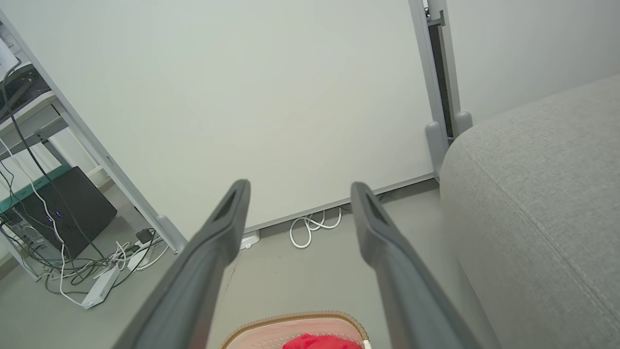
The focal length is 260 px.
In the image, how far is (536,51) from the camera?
61.8 centimetres

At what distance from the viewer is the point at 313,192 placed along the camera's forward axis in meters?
0.85

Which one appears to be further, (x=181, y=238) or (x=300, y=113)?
(x=181, y=238)

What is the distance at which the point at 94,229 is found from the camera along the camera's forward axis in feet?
5.87

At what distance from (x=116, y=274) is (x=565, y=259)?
5.151ft

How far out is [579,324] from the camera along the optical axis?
0.19 m

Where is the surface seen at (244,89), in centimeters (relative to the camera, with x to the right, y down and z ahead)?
(-17.8, -23.2, 69.0)

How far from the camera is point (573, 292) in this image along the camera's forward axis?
20.2 centimetres

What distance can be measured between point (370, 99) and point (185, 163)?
1.972 ft

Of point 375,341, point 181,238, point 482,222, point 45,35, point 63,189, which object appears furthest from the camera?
point 63,189

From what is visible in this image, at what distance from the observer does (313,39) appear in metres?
0.62

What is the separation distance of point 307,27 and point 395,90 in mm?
275

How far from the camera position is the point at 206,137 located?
767 mm

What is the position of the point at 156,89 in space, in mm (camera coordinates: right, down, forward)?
(-430, -240, 699)

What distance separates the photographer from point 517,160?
1.047ft

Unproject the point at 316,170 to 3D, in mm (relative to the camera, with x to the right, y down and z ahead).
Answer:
(20, -14, 810)

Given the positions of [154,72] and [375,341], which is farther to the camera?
[154,72]

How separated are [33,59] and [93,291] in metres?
0.98

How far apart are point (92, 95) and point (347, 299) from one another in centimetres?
91.8

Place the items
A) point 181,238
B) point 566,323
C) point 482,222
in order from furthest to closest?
point 181,238, point 482,222, point 566,323

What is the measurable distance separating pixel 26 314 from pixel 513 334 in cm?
205.4

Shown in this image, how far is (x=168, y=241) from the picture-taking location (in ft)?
3.73

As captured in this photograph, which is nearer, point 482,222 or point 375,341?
point 482,222
